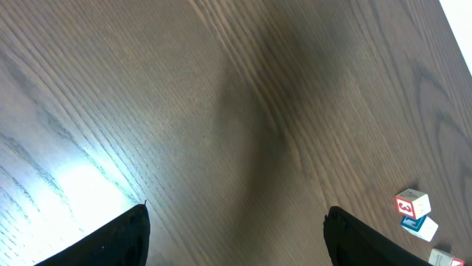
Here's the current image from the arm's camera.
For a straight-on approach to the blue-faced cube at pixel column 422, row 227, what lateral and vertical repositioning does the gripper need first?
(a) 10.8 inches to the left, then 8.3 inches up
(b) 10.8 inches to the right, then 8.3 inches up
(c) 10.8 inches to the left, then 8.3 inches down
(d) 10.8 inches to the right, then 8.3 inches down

(d) 10.8 inches to the right, then 8.3 inches down

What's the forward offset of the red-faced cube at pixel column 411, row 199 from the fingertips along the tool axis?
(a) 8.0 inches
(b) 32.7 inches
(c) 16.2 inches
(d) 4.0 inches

(a) 8.0 inches

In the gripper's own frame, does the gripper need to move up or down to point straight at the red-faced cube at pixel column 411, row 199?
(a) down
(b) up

(a) down

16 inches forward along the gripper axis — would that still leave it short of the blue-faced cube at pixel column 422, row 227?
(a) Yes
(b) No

(b) No

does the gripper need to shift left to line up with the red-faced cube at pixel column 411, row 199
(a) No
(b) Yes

(a) No

